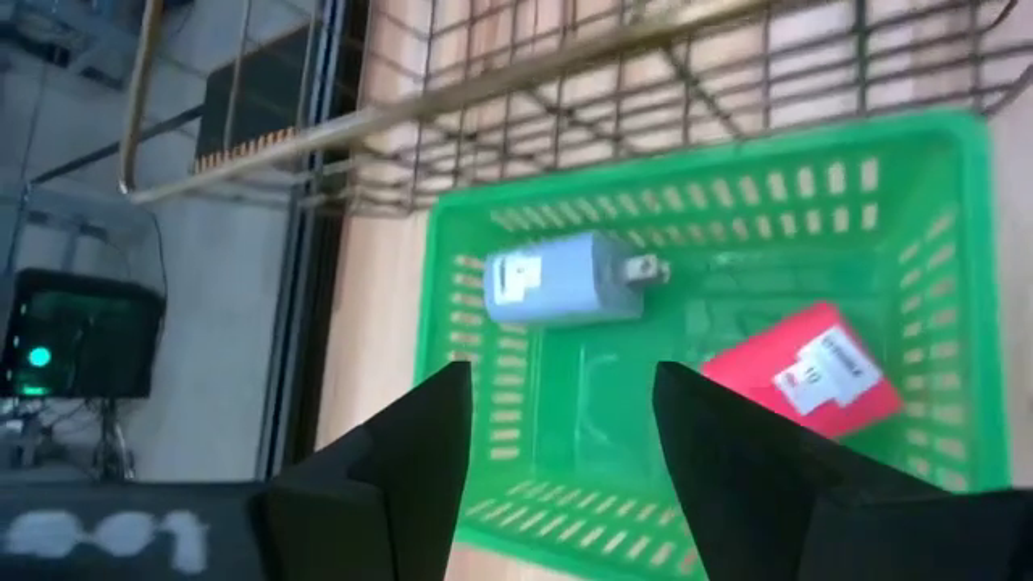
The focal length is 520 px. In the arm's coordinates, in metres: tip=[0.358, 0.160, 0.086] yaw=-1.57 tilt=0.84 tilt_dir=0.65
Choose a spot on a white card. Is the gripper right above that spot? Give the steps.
White card: pixel (856, 373)
Spot straight below the gripper: (692, 412)
Error right in the picture: about 0.050 m
Error up in the picture: about 0.006 m
Picture right, in the arm's axes = (cos(yaw), sin(yaw)) = (cos(-1.57), sin(-1.57)) = (0.001, -1.000)
Picture up, in the arm's axes = (-sin(yaw), cos(yaw)) = (1.000, 0.001)
Move = error right * picture right + error up * picture up = 0.050 * (0.001, -1.000) + 0.006 * (1.000, 0.001) = (0.006, -0.050) m
Goal = tip + move = (0.358, 0.160) + (0.006, -0.050) = (0.364, 0.110) m
Distance to move = sqrt(0.006^2 + (-0.050)^2) = 0.050 m
Lined up (within 0.02 m)? 0.050 >= 0.02, so no
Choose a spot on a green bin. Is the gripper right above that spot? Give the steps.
Green bin: pixel (833, 215)
Spot straight below the gripper: (692, 412)
Error right in the picture: about 0.052 m
Error up in the picture: about 0.051 m
Picture right, in the arm's axes = (cos(yaw), sin(yaw)) = (cos(-1.57), sin(-1.57)) = (0.001, -1.000)
Picture up, in the arm's axes = (-sin(yaw), cos(yaw)) = (1.000, 0.001)
Move = error right * picture right + error up * picture up = 0.052 * (0.001, -1.000) + 0.051 * (1.000, 0.001) = (0.051, -0.052) m
Goal = tip + move = (0.358, 0.160) + (0.051, -0.052) = (0.409, 0.108) m
Distance to move = sqrt(0.051^2 + (-0.052)^2) = 0.073 m
Lined up (within 0.02 m)? 0.073 >= 0.02, so no
